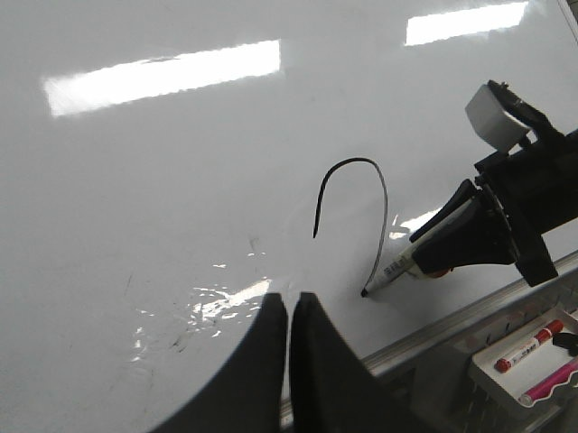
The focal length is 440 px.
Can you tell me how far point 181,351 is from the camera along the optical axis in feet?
1.086

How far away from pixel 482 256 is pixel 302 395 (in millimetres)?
290

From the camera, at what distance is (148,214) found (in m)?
0.346

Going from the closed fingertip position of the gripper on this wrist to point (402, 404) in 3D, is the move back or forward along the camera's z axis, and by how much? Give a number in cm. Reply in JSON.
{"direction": "back", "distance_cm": 4.7}

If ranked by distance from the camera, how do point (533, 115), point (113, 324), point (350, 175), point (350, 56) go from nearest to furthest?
point (533, 115)
point (113, 324)
point (350, 175)
point (350, 56)

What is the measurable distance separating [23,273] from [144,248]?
0.259 feet

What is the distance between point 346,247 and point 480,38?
0.345m

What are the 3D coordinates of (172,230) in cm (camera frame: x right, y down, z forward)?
(-9.2, 2.5, 35.1)

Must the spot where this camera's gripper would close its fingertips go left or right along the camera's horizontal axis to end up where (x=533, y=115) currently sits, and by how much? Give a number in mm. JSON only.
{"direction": "right", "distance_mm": 158}

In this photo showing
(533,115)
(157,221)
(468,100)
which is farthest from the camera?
(468,100)

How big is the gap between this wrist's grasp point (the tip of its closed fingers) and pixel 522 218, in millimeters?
241

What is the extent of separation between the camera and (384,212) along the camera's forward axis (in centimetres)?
43.9

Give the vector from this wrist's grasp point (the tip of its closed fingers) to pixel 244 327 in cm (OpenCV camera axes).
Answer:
(-3.5, 7.0, 23.8)

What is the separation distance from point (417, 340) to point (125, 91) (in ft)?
1.100

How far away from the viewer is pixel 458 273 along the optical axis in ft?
1.495

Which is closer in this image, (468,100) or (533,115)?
(533,115)

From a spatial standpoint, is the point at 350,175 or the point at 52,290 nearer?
the point at 52,290

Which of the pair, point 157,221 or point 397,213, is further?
point 397,213

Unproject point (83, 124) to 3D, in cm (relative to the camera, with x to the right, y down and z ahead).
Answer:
(-15.7, -5.6, 34.2)

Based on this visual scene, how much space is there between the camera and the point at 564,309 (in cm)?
68.1

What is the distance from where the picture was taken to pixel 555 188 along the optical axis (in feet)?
0.980

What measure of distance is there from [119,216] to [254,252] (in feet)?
0.360

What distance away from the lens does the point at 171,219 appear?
0.352 meters

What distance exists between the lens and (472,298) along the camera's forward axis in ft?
1.489

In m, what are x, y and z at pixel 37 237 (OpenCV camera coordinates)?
(-0.175, 0.027, 0.312)

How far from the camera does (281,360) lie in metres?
0.082

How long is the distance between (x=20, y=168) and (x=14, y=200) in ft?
0.078
